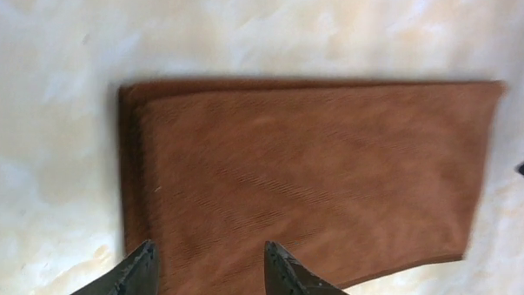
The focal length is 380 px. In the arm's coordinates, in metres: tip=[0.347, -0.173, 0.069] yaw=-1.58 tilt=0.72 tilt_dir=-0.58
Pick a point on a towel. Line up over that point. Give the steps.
Towel: pixel (330, 167)
Where the gripper would land: (167, 215)
Error right in the picture ≈ 0.111 m
Error up in the picture ≈ 0.016 m
Picture right, in the arm's axes = (cos(yaw), sin(yaw)) = (cos(-1.58), sin(-1.58)) = (-0.009, -1.000)
Picture up, in the arm's axes = (-sin(yaw), cos(yaw)) = (1.000, -0.009)
Move = error right × picture right + error up × picture up = 0.111 × (-0.009, -1.000) + 0.016 × (1.000, -0.009) = (0.015, -0.111) m
Goal = tip + move = (0.347, -0.173) + (0.015, -0.111) = (0.362, -0.284) m
Length of the move = √(0.015² + (-0.111)²) = 0.112 m
Already lined up (within 0.02 m)? 0.112 ≥ 0.02, so no
